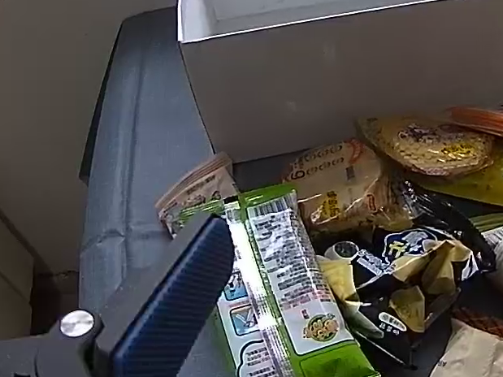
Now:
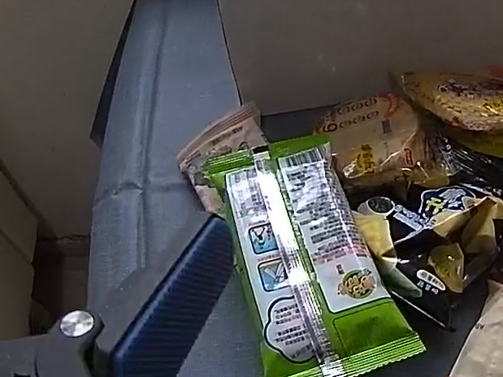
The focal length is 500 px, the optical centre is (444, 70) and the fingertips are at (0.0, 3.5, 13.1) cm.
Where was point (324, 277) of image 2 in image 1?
[291, 321]
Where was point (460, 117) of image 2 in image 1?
[417, 164]
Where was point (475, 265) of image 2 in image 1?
[437, 305]
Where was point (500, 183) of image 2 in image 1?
[460, 225]
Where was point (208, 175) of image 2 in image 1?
[183, 224]
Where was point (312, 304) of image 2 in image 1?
[280, 347]
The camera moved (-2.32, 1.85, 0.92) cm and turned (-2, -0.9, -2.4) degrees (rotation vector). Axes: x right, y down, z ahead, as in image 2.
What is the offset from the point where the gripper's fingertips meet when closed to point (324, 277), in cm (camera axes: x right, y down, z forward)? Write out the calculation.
In image 1: (291, 321)
Lens distortion: too large to triangulate
Estimated depth ≈ 22.6 cm
Right of the camera ≈ -5.9 cm
Down from the camera ≈ 10.2 cm
Offset = (right, down, depth) - fingertips = (-5.9, 10.2, 22.6) - (0.0, 3.5, 13.1) = (-5.9, 6.7, 9.5) cm
Between the fingers? no
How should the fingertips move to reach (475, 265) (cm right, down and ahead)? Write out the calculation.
In image 1: (437, 305)
Lens distortion: too large to triangulate
Estimated depth ≈ 27.2 cm
Right of the camera ≈ 1.8 cm
Down from the camera ≈ 11.2 cm
Offset = (right, down, depth) - fingertips = (1.8, 11.2, 27.2) - (0.0, 3.5, 13.1) = (1.8, 7.7, 14.1) cm
Between the fingers? no
